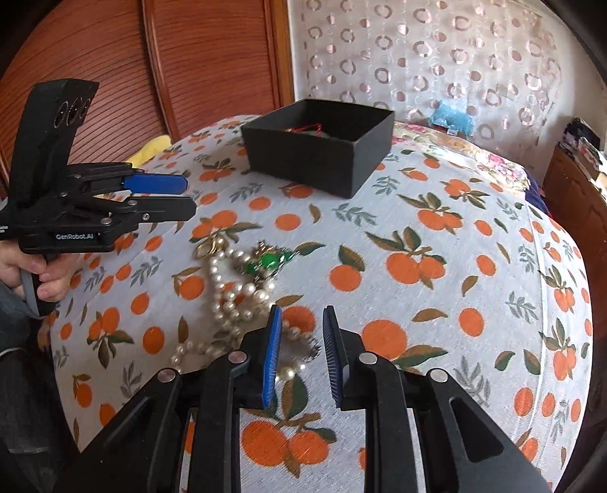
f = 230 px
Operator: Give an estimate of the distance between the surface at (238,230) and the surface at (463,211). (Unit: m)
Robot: Somewhere around 0.212 m.
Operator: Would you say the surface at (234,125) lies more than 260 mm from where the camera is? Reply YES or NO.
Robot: YES.
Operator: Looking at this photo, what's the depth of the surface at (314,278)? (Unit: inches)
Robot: It's 6.1 in away.
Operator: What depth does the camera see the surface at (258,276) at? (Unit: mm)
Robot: About 152 mm from the camera.
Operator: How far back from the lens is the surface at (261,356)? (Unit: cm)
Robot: That's 7.9 cm.
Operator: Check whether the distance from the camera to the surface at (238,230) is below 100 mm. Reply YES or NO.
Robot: NO.
